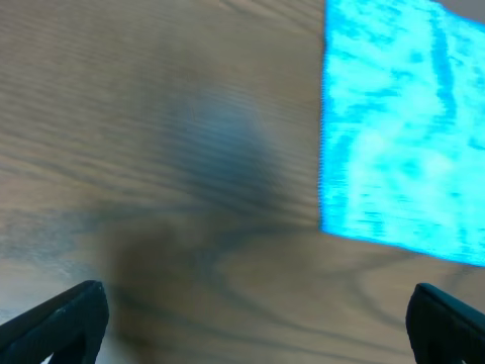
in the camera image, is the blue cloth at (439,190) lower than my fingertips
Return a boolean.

false

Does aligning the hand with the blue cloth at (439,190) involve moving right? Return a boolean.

true

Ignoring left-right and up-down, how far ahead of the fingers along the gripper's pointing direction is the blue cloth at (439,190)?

0.201m

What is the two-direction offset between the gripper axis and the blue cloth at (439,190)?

right 0.174m and down 0.069m

